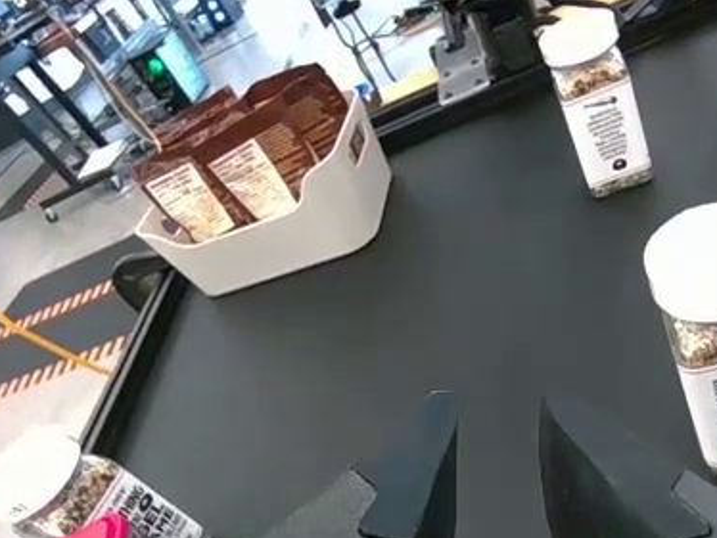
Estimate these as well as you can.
Pulling the white-lidded jar at (52,487) to centre it in the picture: is the leading edge its right or left side?

Right

If only the right half of the picture were blacked out, would the white-lidded jar at (52,487) be mostly blacked out too?

No

